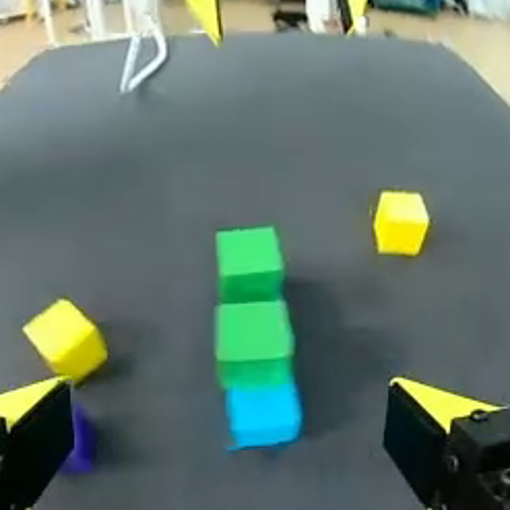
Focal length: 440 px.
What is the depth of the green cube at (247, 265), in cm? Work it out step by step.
Real size ≈ 3.0 cm
Edges: (220, 267), (281, 263)
Size in the image = sqrt((281 - 220)^2 + (267 - 263)^2) = 61 px
Depth = focal length * real size / size in the image = 440 * 3.0 / 61 = 21.6 cm
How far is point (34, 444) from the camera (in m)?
0.077
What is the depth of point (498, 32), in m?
3.274
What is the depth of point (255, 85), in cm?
48.3
